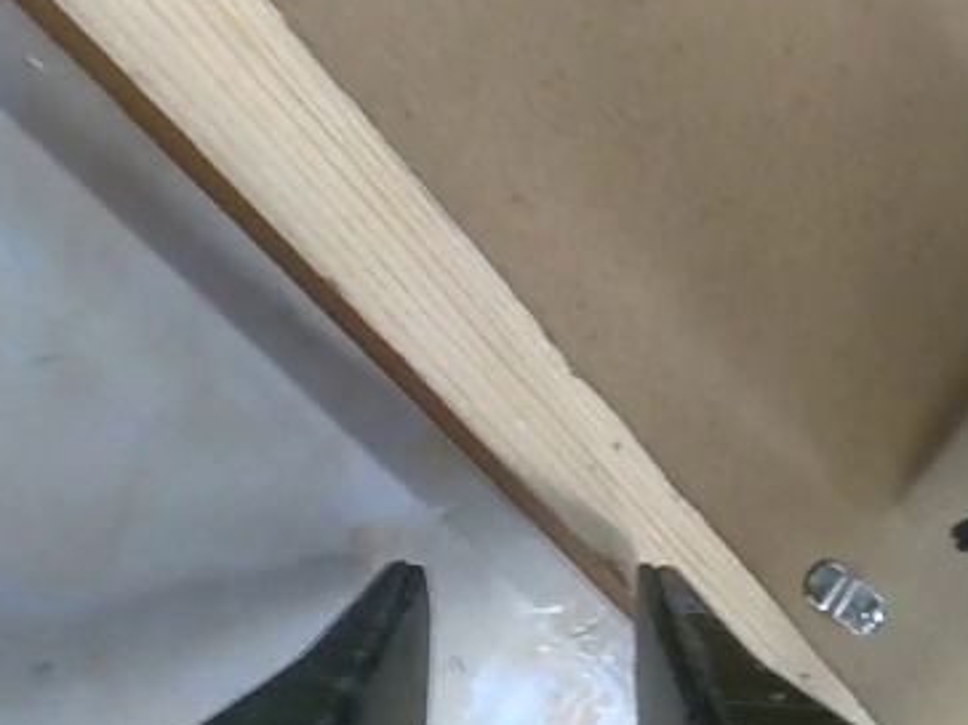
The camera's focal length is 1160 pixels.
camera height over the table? 13 centimeters
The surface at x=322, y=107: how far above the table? 2 centimeters
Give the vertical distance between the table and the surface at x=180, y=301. 0 centimeters
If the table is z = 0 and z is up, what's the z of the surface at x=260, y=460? 0 centimeters
